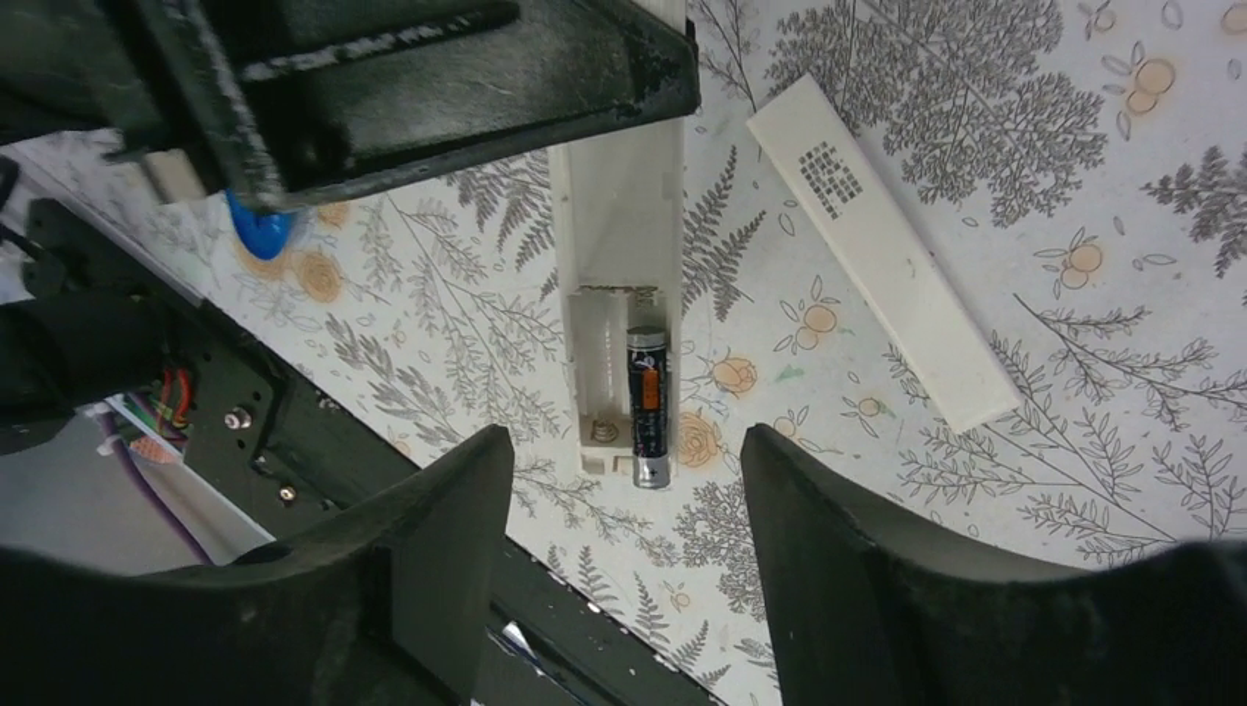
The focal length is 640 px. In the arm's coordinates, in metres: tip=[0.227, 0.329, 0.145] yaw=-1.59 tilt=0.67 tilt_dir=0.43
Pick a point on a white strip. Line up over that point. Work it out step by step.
White strip: pixel (799, 128)
Where the gripper would land: (647, 414)
Offset right in the image ≈ 0.024 m
Offset up in the image ≈ 0.076 m
Image right, in the arm's axes = (cos(yaw), sin(yaw)) = (cos(-1.59), sin(-1.59)) = (-0.019, -1.000)
Image up, in the arm's axes = (-sin(yaw), cos(yaw)) = (1.000, -0.019)
Move = offset right × image right + offset up × image up = 0.024 × (-0.019, -1.000) + 0.076 × (1.000, -0.019) = (0.076, -0.025) m
Goal = tip + move = (0.227, 0.329) + (0.076, -0.025) = (0.303, 0.304) m
Distance to move = √(0.076² + (-0.025)²) = 0.080 m
Lined up before the move (within 0.02 m)? 0.080 ≥ 0.02, so no
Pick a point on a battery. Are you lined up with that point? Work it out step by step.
Battery: pixel (647, 337)
Where the gripper would land: (647, 414)
Offset right in the image ≈ 0.001 m
Offset up in the image ≈ 0.021 m
Image right, in the arm's axes = (cos(yaw), sin(yaw)) = (cos(-1.59), sin(-1.59)) = (-0.019, -1.000)
Image up, in the arm's axes = (-sin(yaw), cos(yaw)) = (1.000, -0.019)
Move = offset right × image right + offset up × image up = 0.001 × (-0.019, -1.000) + 0.021 × (1.000, -0.019) = (0.021, -0.001) m
Goal = tip + move = (0.227, 0.329) + (0.021, -0.001) = (0.248, 0.328) m
Distance to move = √(0.021² + (-0.001)²) = 0.021 m
Lined up (within 0.02 m)? 0.021 ≥ 0.02, so no
